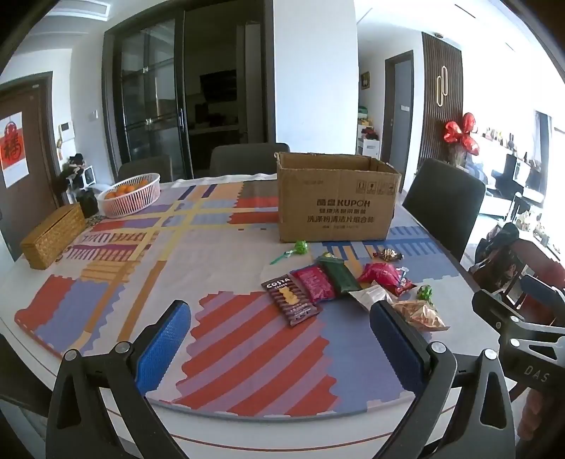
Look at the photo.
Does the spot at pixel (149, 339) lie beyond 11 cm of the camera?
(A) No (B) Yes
A
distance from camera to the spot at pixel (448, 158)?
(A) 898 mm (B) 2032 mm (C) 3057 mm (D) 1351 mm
B
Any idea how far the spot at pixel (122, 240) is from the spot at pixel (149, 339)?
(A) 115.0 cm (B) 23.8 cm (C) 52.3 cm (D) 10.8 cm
C
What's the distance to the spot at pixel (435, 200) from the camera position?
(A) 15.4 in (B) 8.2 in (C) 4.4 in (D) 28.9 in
D
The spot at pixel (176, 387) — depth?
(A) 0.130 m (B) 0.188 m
B
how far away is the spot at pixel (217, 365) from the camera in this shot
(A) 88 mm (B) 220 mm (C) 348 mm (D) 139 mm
B
